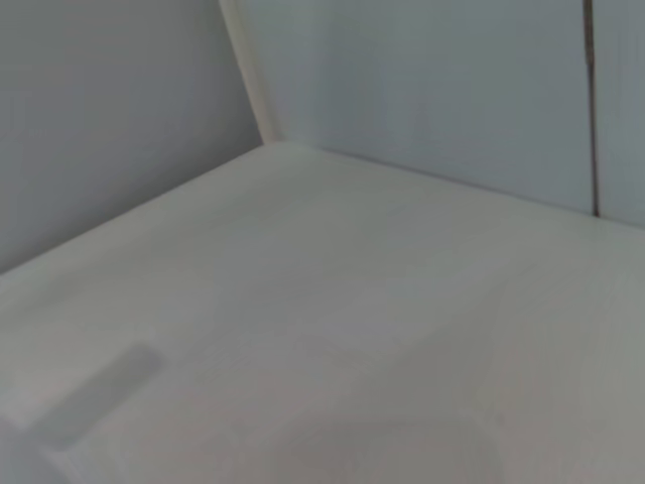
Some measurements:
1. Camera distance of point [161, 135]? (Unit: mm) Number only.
737
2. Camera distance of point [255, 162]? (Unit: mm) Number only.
770
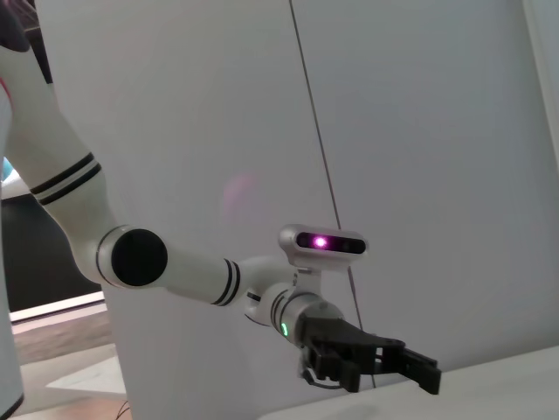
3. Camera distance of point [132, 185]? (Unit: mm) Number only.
797
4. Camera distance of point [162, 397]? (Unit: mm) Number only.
809
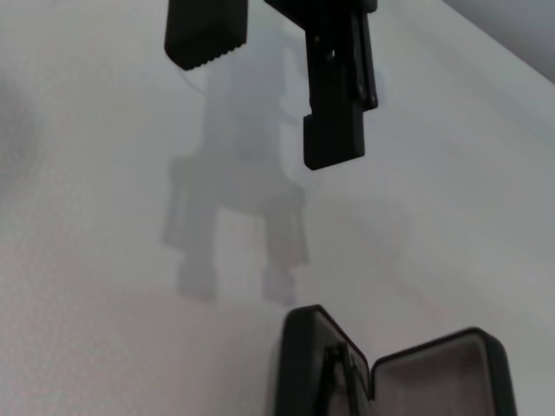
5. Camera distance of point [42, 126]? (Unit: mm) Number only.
278
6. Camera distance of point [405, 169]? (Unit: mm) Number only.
413
